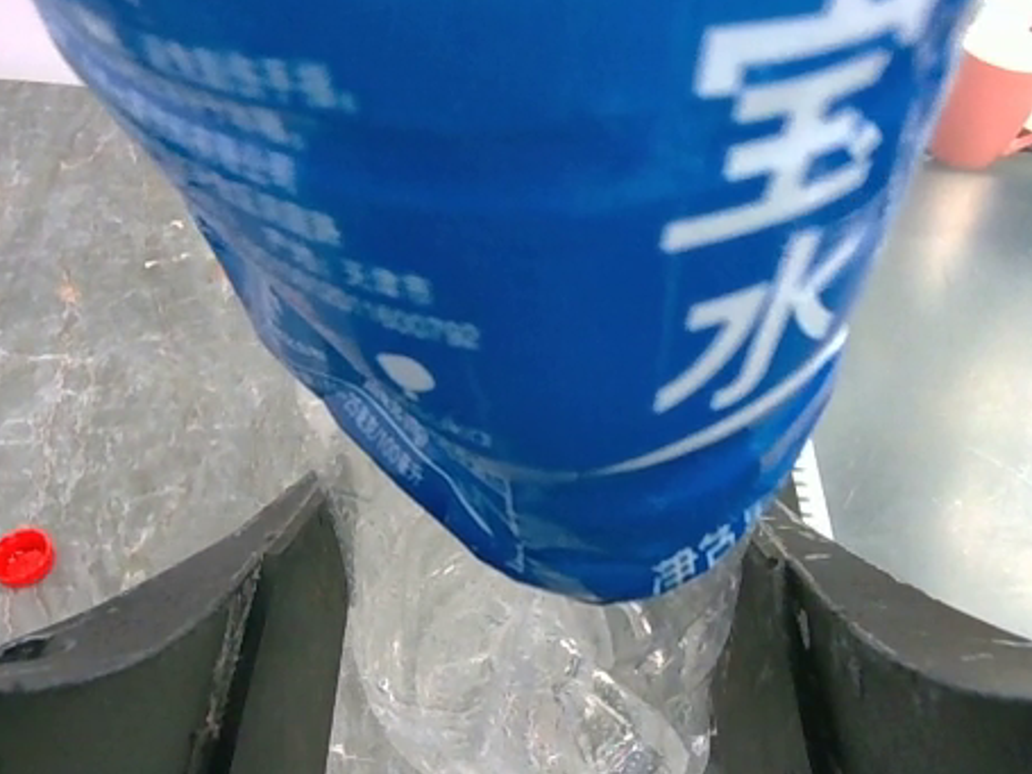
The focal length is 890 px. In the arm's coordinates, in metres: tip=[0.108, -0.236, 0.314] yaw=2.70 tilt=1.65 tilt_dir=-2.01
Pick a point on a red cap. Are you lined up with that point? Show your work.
Red cap: pixel (21, 559)
Spot straight below the gripper: below the image
Error right in the image: about -0.259 m
Error up in the image: about 0.156 m
Image right, in the arm's axes = (cos(yaw), sin(yaw)) = (cos(2.70), sin(2.70)) = (-0.904, 0.427)
Image up, in the arm's axes = (-sin(yaw), cos(yaw)) = (-0.427, -0.904)
Move = error right * image right + error up * image up = -0.259 * (-0.904, 0.427) + 0.156 * (-0.427, -0.904) = (0.168, -0.252) m
Target = tip + move = (0.108, -0.236) + (0.168, -0.252) = (0.276, -0.488) m
Distance to move = sqrt(0.168^2 + (-0.252)^2) = 0.303 m
Lined up (within 0.02 m)? 0.303 >= 0.02, so no
